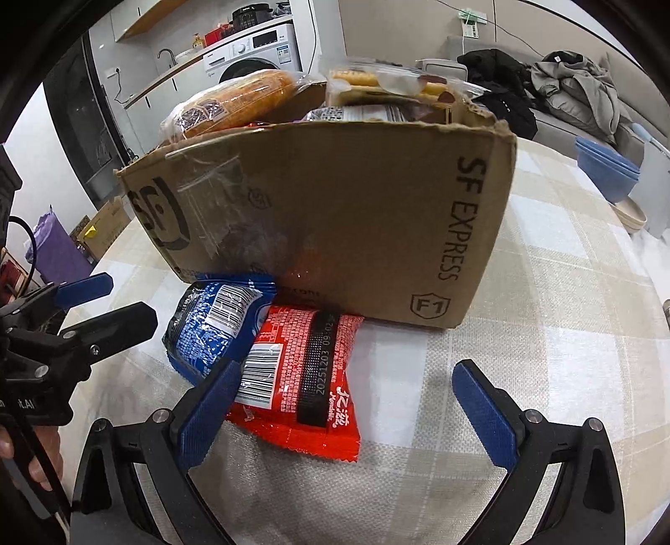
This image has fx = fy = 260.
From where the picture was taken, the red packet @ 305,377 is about 110 mm away.
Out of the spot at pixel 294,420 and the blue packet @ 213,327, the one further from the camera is the blue packet @ 213,327.
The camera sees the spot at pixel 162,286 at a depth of 201 mm.
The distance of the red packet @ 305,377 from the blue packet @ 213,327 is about 56 mm.
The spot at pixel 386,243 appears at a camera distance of 99 mm.
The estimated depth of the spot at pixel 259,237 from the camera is 116 mm.
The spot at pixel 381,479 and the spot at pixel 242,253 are 137 mm apart.
